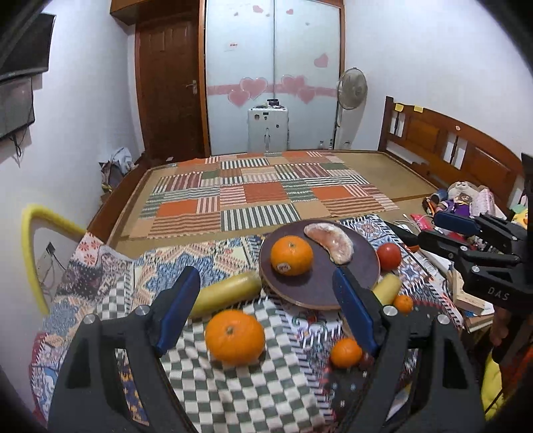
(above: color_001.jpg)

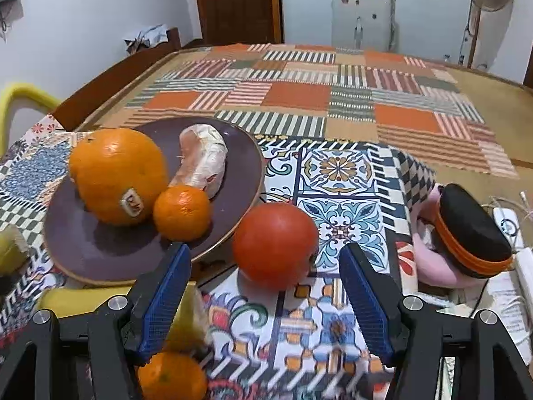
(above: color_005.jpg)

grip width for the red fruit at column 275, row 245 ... 4.4 cm
